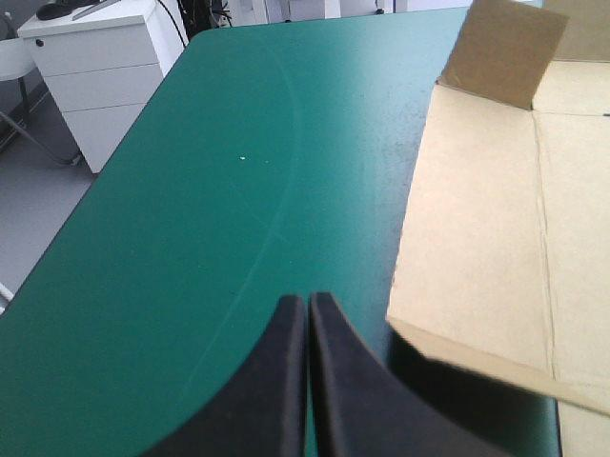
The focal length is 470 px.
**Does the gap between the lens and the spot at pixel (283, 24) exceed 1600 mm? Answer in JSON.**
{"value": false}

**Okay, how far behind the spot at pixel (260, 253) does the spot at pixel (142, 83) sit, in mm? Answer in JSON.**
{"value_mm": 1238}

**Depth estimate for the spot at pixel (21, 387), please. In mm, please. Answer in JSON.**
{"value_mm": 309}

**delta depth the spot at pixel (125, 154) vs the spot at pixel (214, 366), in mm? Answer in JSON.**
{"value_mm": 196}

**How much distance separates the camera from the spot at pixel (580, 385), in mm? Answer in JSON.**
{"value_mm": 248}

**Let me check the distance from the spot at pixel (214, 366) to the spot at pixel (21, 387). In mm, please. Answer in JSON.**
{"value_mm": 128}

